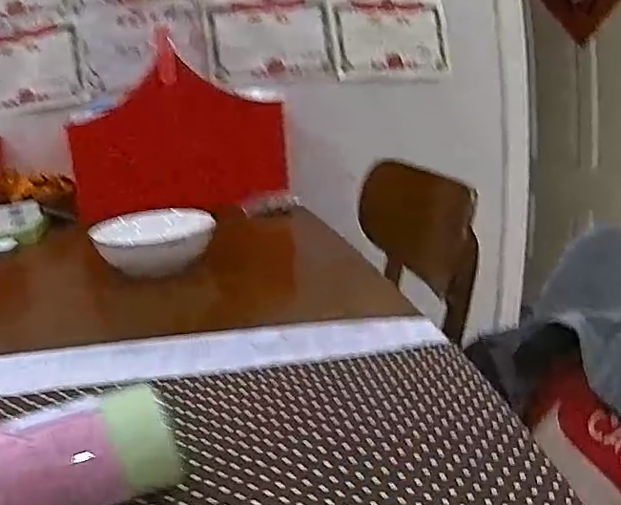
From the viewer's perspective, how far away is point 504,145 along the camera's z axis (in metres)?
1.454

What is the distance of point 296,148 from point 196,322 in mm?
810

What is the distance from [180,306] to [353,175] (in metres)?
0.822

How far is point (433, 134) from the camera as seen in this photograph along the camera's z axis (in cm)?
140.2

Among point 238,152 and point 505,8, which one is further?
point 505,8

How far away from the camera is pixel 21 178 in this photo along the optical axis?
3.830 feet

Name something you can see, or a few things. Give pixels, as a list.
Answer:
- white bowl (152, 240)

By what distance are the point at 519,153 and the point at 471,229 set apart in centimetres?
72.9

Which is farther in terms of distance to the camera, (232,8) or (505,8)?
(505,8)

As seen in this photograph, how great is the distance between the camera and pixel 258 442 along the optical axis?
389mm

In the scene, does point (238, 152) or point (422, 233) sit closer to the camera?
point (422, 233)

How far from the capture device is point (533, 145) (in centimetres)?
237.2

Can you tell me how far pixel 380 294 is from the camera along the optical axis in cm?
67.0

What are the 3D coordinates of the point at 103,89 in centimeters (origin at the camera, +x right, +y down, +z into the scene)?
(-43.2, -37.2, 120.8)

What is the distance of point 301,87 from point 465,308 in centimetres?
65.1

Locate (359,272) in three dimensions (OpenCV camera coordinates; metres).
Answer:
(0.062, 0.024, 0.747)

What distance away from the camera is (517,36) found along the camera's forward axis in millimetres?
1386

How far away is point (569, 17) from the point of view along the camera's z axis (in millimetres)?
2029
